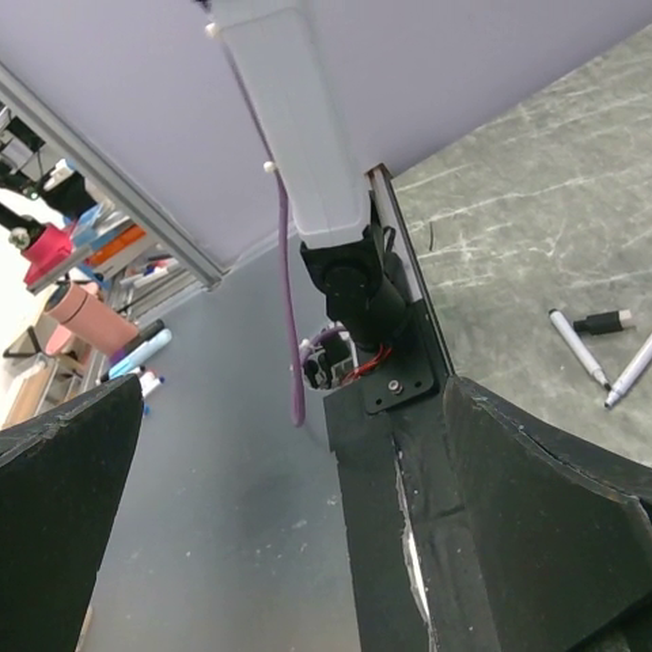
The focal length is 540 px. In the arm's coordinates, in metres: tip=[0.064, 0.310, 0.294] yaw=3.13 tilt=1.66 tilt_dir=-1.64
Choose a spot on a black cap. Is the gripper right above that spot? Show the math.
Black cap: pixel (607, 322)
Going straight down, the gripper lands at: (574, 642)
Offset right in the image ≈ 0.097 m
Offset up in the image ≈ 0.200 m
Image right, in the arm's axes = (cos(yaw), sin(yaw)) = (cos(3.13), sin(3.13)) = (-1.000, 0.012)
Image up, in the arm's axes = (-sin(yaw), cos(yaw)) = (-0.012, -1.000)
Move = offset right × image right + offset up × image up = 0.097 × (-1.000, 0.012) + 0.200 × (-0.012, -1.000) = (-0.099, -0.199) m
Target = tip + move = (0.064, 0.310) + (-0.099, -0.199) = (-0.035, 0.111) m
Length of the move = √((-0.099)² + (-0.199)²) = 0.222 m
Lined up (within 0.02 m)? 0.222 ≥ 0.02, so no
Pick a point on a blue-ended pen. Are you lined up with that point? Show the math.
Blue-ended pen: pixel (641, 359)
Going straight down, the gripper lands at: (574, 642)
Offset right in the image ≈ 0.105 m
Offset up in the image ≈ 0.162 m
Image right, in the arm's axes = (cos(yaw), sin(yaw)) = (cos(3.13), sin(3.13)) = (-1.000, 0.012)
Image up, in the arm's axes = (-sin(yaw), cos(yaw)) = (-0.012, -1.000)
Move = offset right × image right + offset up × image up = 0.105 × (-1.000, 0.012) + 0.162 × (-0.012, -1.000) = (-0.107, -0.161) m
Target = tip + move = (0.064, 0.310) + (-0.107, -0.161) = (-0.043, 0.149) m
Length of the move = √((-0.107)² + (-0.161)²) = 0.193 m
Lined up (within 0.02 m)? 0.193 ≥ 0.02, so no
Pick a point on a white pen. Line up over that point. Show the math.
White pen: pixel (573, 347)
Going straight down, the gripper lands at: (574, 642)
Offset right in the image ≈ 0.068 m
Offset up in the image ≈ 0.194 m
Image right, in the arm's axes = (cos(yaw), sin(yaw)) = (cos(3.13), sin(3.13)) = (-1.000, 0.012)
Image up, in the arm's axes = (-sin(yaw), cos(yaw)) = (-0.012, -1.000)
Move = offset right × image right + offset up × image up = 0.068 × (-1.000, 0.012) + 0.194 × (-0.012, -1.000) = (-0.070, -0.193) m
Target = tip + move = (0.064, 0.310) + (-0.070, -0.193) = (-0.006, 0.117) m
Length of the move = √((-0.070)² + (-0.193)²) = 0.205 m
Lined up before the move (within 0.02 m)? 0.205 ≥ 0.02, so no
